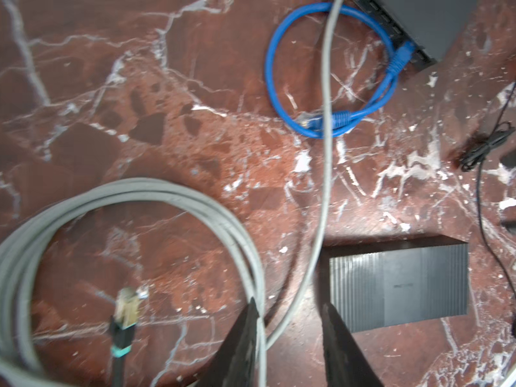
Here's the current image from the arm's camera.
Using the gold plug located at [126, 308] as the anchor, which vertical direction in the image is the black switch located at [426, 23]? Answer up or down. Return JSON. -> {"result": "up"}
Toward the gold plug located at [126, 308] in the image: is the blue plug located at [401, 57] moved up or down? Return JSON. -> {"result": "down"}
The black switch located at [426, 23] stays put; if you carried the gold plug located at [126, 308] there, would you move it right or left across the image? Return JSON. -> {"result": "right"}
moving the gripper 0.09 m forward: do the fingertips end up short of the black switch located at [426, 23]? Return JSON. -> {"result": true}
